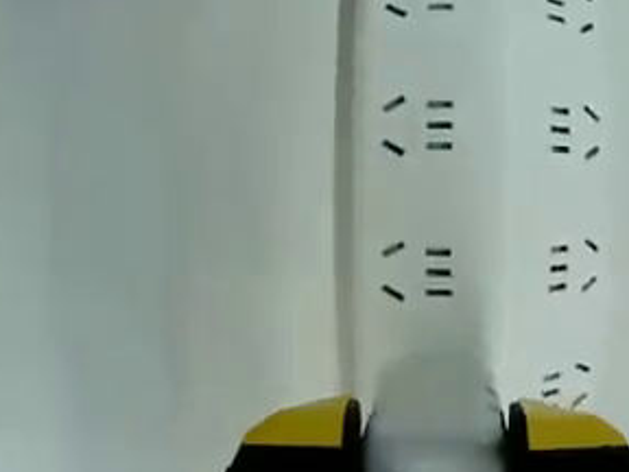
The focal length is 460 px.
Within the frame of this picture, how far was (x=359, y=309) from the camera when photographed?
15.2cm

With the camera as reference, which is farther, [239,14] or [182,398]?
[182,398]

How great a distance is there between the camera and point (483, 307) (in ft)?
0.45

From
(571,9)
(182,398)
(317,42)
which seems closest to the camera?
(571,9)

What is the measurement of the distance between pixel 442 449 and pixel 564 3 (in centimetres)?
14.6

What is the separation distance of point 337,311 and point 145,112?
0.353 ft

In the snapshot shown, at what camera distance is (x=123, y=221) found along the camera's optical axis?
17.8 cm

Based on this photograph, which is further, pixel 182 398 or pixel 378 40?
pixel 182 398

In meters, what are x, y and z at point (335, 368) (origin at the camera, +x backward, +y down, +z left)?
(-0.174, 0.051, -0.006)

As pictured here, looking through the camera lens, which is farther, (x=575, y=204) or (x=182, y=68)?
(x=182, y=68)

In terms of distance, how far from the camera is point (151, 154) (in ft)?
0.57

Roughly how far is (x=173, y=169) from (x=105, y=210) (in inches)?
1.42

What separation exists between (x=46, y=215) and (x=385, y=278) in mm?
150

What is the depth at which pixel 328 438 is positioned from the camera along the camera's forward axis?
0.09 meters

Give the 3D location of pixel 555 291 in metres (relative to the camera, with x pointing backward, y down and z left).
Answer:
(-0.134, 0.019, -0.077)

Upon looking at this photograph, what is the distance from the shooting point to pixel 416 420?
0.357 feet

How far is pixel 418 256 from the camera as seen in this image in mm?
141

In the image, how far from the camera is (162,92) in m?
0.17

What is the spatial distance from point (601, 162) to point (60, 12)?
23.5 cm

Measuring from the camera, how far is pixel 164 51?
0.17m

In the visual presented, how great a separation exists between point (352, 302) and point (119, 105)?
0.12m

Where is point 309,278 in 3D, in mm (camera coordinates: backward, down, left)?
(-171, 16, 2)

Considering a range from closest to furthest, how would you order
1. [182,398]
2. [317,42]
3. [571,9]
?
[571,9], [317,42], [182,398]
